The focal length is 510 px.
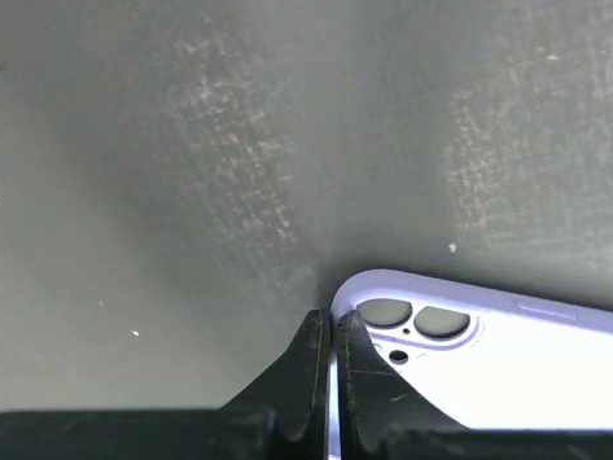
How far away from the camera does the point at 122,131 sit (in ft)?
0.411

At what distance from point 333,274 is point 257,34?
66mm

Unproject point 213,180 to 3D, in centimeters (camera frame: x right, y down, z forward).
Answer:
(-2.3, -1.2, 13.0)

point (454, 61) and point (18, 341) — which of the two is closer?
point (454, 61)

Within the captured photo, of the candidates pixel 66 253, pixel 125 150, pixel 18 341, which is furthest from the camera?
pixel 18 341

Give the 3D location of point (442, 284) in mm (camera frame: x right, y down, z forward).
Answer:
(37, 15, 137)

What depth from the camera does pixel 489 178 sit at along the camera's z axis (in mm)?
120

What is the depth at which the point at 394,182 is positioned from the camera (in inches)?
4.89

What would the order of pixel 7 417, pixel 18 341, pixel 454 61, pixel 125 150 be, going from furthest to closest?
pixel 18 341, pixel 125 150, pixel 454 61, pixel 7 417

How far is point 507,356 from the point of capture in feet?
0.494

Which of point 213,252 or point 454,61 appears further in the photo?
point 213,252

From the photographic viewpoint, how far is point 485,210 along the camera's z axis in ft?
0.412

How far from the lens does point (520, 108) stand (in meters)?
0.110

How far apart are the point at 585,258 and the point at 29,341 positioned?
17.7 centimetres

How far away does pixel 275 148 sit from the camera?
12.3cm

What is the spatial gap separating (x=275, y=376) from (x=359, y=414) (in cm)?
2.3

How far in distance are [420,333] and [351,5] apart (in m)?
0.092

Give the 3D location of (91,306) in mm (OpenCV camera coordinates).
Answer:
(-68, 24, 161)

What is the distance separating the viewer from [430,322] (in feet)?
0.483

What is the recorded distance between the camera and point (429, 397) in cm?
16.5

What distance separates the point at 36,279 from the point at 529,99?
0.479 ft

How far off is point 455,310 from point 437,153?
45mm

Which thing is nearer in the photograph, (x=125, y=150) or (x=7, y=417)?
(x=7, y=417)
